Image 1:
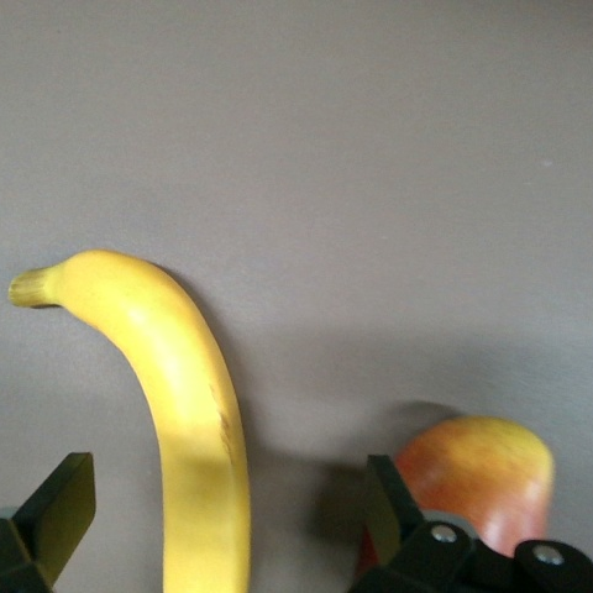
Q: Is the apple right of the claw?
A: yes
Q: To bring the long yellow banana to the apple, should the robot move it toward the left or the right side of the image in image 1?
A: right
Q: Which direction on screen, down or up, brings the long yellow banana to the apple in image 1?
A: down
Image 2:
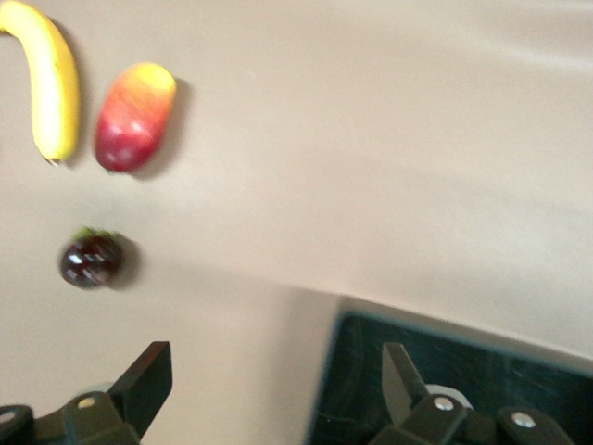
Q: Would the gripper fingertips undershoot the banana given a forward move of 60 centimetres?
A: no
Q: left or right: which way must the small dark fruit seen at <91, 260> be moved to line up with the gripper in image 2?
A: right
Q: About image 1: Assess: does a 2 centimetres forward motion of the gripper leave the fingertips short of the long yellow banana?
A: yes
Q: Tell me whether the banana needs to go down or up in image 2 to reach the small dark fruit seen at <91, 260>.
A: down
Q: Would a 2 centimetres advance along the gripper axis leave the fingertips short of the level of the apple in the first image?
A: no
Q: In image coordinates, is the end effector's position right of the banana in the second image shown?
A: yes
